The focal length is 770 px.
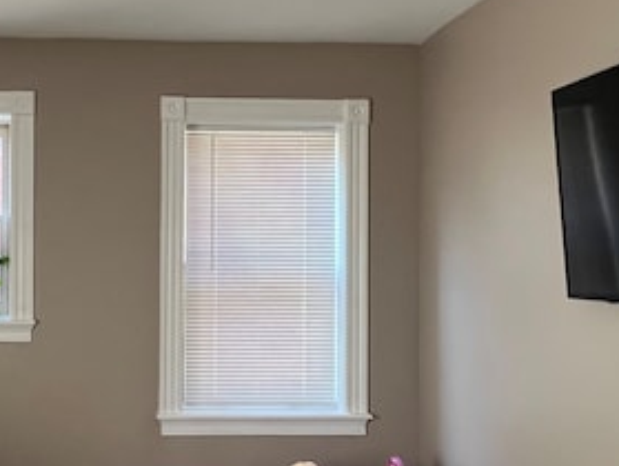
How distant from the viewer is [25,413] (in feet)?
10.9

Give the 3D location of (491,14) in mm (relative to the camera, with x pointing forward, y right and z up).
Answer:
(3146, 659, 826)

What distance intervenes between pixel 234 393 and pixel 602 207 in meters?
1.94

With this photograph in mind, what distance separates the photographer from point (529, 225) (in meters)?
2.85

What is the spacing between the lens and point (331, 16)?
332 cm

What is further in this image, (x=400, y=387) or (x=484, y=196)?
(x=400, y=387)

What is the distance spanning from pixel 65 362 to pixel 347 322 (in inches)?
52.2

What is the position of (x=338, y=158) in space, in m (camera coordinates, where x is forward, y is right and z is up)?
(3.76, 0.11, 0.35)

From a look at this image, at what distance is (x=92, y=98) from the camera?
11.3ft

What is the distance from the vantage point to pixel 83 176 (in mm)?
3413

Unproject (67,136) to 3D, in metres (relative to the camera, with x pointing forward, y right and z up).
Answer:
(3.40, -1.11, 0.45)

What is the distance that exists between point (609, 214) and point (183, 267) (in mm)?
1882

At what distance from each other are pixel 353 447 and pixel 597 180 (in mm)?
1895

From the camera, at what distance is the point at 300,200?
373 cm

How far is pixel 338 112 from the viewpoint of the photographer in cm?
372

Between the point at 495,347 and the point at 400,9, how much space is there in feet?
4.57

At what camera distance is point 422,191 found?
3778mm

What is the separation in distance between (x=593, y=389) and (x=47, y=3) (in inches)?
92.8

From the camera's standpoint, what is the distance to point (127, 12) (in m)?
3.10
